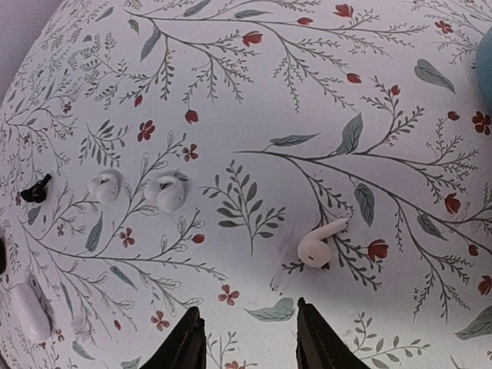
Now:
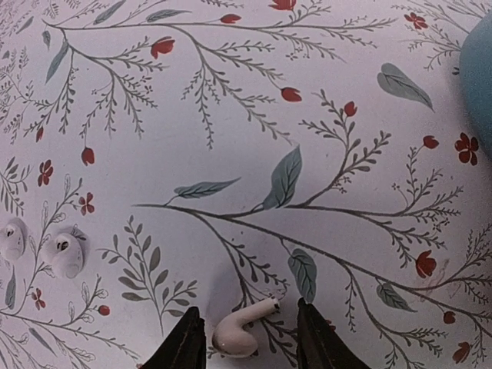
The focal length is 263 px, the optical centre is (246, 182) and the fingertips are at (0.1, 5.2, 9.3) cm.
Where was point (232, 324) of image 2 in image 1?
[313, 237]
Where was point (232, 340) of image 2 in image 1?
[313, 249]
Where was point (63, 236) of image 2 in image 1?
[167, 177]
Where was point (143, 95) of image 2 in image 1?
[240, 73]
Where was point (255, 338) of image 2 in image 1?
[330, 250]
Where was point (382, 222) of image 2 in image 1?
[419, 169]
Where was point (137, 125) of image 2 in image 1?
[237, 94]
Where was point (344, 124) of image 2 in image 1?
[391, 100]
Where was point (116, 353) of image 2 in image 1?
[204, 277]
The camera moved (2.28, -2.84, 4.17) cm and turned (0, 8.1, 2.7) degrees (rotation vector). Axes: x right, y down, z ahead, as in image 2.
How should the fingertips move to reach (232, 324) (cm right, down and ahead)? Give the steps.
Same point in image 1: (313, 237)
Lens distortion: too large to triangulate
Depth by eye ≈ 9.3 cm
Right of the camera ≈ -0.6 cm
Down from the camera ≈ 5.6 cm
From the fingertips = (right, down, depth) - fingertips = (-0.6, 5.6, 9.3) - (0.1, 5.2, 9.3) = (-0.7, 0.4, 0.0) cm
Would closing now pinch that exact spot? yes
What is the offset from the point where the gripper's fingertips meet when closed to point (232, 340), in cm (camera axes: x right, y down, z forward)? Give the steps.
Same point in image 1: (313, 249)
Lens distortion: too large to triangulate
Depth by eye ≈ 8.9 cm
Right of the camera ≈ -0.6 cm
Down from the camera ≈ 6.1 cm
From the fingertips = (right, down, depth) - fingertips = (-0.6, 6.1, 8.9) - (0.1, 5.2, 9.3) = (-0.7, 0.9, -0.4) cm
Would closing now pinch that exact spot? yes
